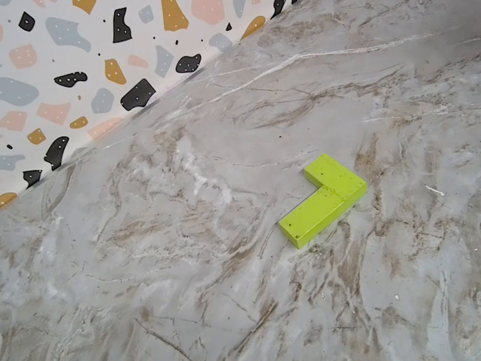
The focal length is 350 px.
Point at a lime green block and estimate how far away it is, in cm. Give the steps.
Location: (339, 186)
Opposite edges: (282, 229), (347, 169)
Apparent span = sqrt((347 - 282)^2 + (229 - 169)^2) = 88 px
Actual span ≈ 8.9 cm
Distance = focal length * actual span / apparent span = 350 * 8.9 / 88 = 35.4 cm
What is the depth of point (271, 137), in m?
0.436
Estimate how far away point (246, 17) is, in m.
0.600
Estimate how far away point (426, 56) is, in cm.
45.3
